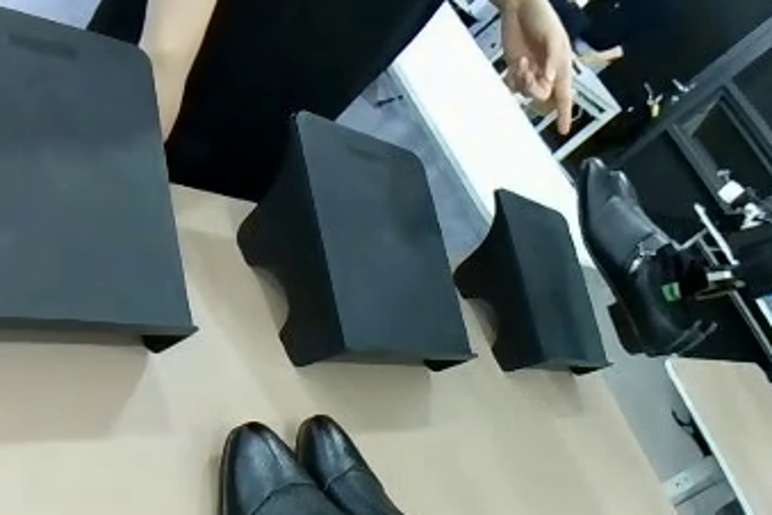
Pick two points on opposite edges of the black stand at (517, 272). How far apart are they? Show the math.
Physical size ≈ 23.6 cm
Edges: (494, 198), (547, 367)
Size in pixels = √((547 − 494)² + (367 − 198)²) = 177 px
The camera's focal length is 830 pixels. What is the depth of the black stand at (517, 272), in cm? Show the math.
Depth = focal length × physical size ÷ size in pixels = 830 × 23.6 ÷ 177 = 110.7 cm
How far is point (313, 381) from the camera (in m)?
0.754
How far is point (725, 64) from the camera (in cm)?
452.0
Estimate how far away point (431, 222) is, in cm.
89.9
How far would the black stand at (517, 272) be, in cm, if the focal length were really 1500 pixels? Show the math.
Depth = focal length × physical size ÷ size in pixels = 1500 × 23.6 ÷ 177 = 200.0 cm
